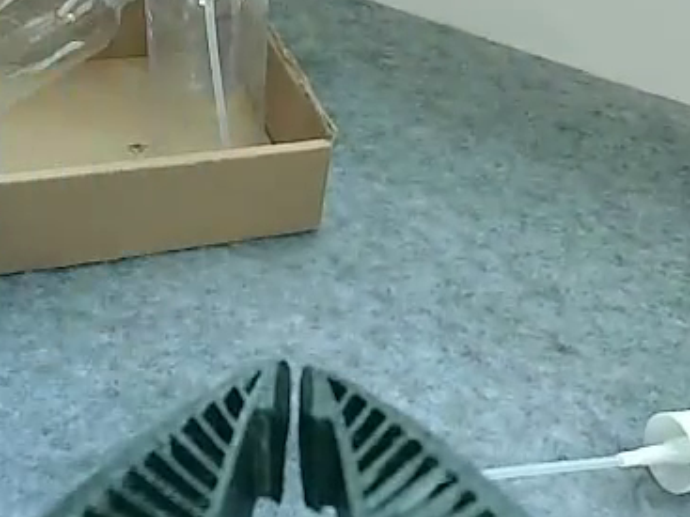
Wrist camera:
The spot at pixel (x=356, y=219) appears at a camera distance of 334 mm.
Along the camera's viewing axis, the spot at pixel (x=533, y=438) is 261 mm out.
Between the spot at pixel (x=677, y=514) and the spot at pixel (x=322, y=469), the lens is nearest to the spot at pixel (x=322, y=469).
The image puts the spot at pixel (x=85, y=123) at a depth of 360 mm.
